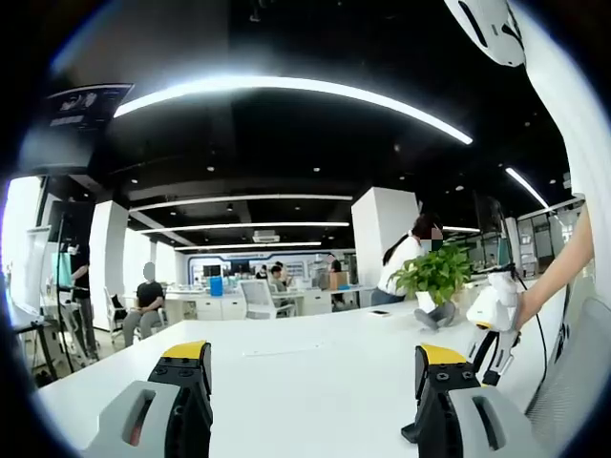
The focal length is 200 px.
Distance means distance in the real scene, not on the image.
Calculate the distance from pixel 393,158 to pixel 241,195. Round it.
263 cm
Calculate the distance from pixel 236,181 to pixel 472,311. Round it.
328 cm
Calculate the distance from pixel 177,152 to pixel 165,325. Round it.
223 cm
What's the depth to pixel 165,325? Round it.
I'd estimate 183 cm.
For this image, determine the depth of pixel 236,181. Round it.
The camera is 291 cm from pixel 236,181.
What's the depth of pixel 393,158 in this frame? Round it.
The depth is 269 cm.
